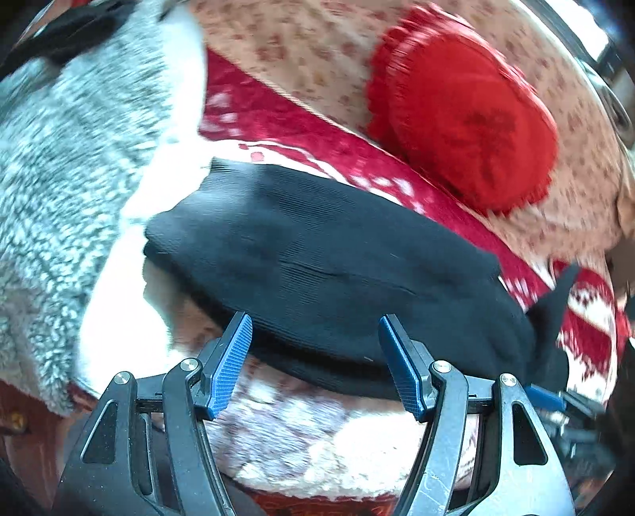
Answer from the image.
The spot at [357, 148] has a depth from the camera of 11.6 inches.
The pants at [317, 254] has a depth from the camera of 6.6 inches.
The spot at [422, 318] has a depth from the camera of 6.7 inches.
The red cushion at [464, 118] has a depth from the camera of 10.6 inches.
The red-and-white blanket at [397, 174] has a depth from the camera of 11.0 inches.
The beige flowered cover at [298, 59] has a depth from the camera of 13.1 inches.
